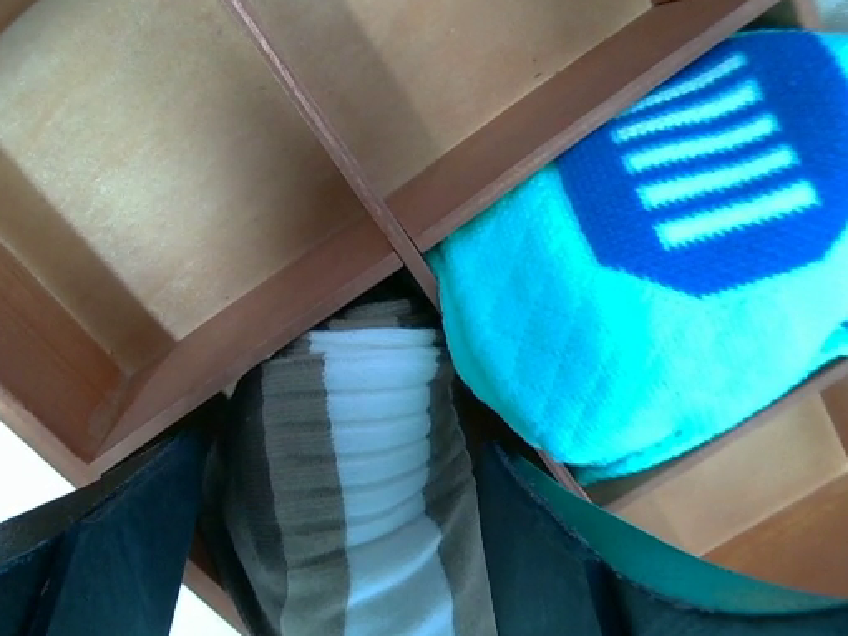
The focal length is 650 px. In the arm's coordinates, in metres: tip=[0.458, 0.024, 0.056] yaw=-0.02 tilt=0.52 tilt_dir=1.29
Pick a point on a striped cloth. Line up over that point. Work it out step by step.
Striped cloth: pixel (342, 499)
Where the gripper would land: (338, 451)
Offset right in the image ≈ -0.001 m
Offset up in the image ≈ -0.003 m
Image right, in the arm's axes = (cos(yaw), sin(yaw)) = (cos(-0.02), sin(-0.02)) = (1.000, -0.020)
Image up, in the arm's axes = (-sin(yaw), cos(yaw)) = (0.020, 1.000)
Move = offset right × image right + offset up × image up = -0.001 × (1.000, -0.020) + (-0.003) × (0.020, 1.000) = (-0.001, -0.003) m
New position = tip + move = (0.458, 0.024) + (-0.001, -0.003) = (0.457, 0.021) m
Length of the move = √((-0.001)² + (-0.003)²) = 0.003 m
Lined up already (within 0.02 m)? 0.003 < 0.02, so yes
